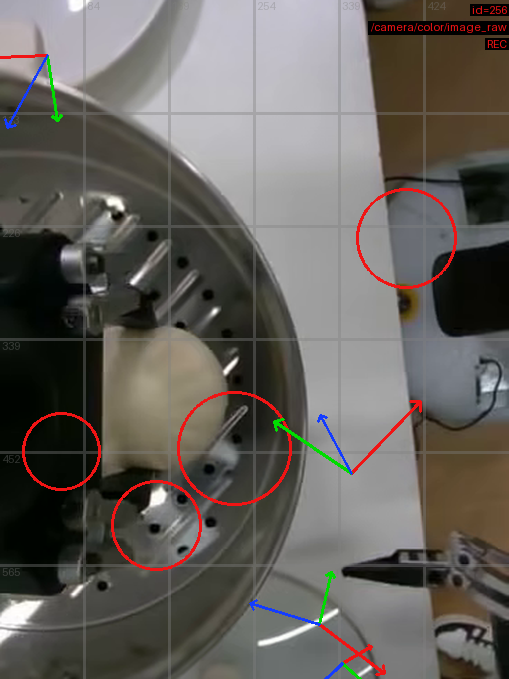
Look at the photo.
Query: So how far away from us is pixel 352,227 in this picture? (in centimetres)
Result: 41.4
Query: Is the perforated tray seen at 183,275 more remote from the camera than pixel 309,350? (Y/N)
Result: N
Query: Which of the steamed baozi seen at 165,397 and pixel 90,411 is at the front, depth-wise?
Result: pixel 90,411
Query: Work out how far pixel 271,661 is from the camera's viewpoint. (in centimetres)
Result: 41.0
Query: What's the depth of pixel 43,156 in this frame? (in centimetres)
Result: 24.5
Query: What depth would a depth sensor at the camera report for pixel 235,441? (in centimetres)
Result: 26.8
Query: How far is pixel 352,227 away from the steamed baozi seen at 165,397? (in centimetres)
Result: 26.3
